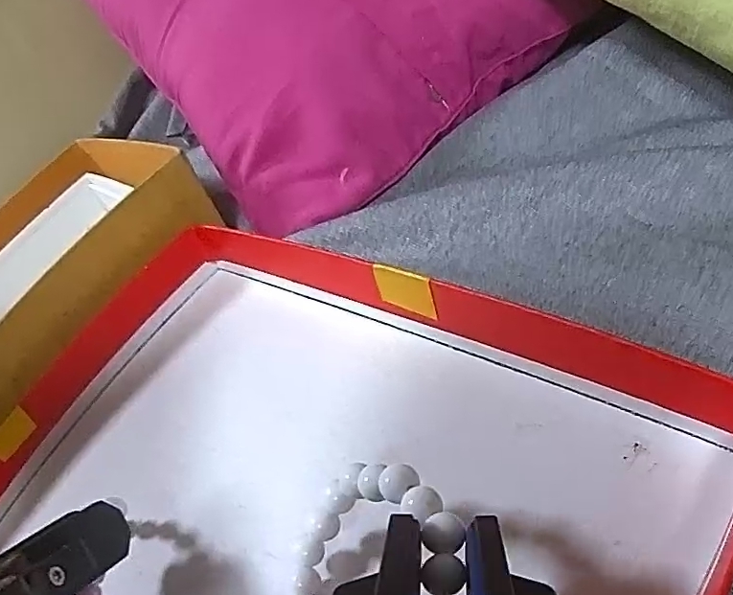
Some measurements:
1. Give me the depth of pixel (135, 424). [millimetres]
237 mm.
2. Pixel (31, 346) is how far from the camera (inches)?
9.8 in.
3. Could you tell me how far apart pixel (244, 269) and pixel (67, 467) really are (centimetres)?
12.4 cm.
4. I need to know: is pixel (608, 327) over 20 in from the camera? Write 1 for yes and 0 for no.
0
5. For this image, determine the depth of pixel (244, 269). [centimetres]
27.8 cm.
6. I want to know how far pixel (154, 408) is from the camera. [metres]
0.239 m.
